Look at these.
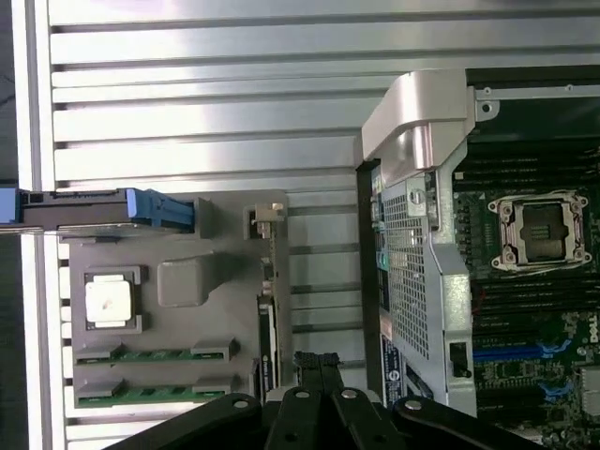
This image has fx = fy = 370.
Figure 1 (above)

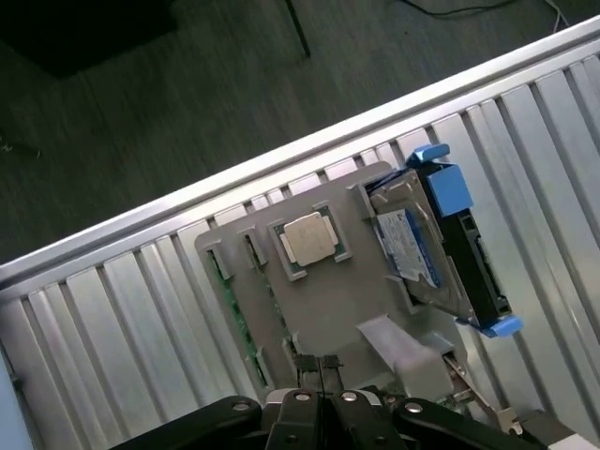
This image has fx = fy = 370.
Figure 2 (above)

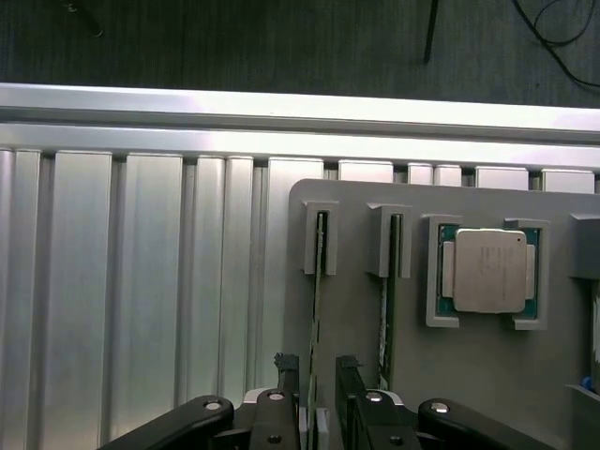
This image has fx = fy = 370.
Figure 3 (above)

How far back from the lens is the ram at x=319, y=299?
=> roughly 19.9 centimeters
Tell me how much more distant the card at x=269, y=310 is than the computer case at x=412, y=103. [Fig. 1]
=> roughly 8.0 centimeters
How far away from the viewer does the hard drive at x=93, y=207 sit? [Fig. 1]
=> roughly 21.8 centimeters
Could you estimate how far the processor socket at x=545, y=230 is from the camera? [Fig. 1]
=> roughly 36.3 centimeters
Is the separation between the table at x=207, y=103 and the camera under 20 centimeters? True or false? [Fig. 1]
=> false
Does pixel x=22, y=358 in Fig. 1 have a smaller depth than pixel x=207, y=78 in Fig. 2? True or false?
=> true
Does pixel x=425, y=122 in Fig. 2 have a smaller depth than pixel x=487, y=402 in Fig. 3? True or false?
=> false
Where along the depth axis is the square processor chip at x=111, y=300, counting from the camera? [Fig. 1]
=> roughly 34.9 centimeters
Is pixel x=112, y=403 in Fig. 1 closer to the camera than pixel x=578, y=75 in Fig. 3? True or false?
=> true
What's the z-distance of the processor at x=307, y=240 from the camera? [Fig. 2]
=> roughly 34.8 centimeters
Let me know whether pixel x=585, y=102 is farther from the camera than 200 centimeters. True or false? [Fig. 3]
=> false
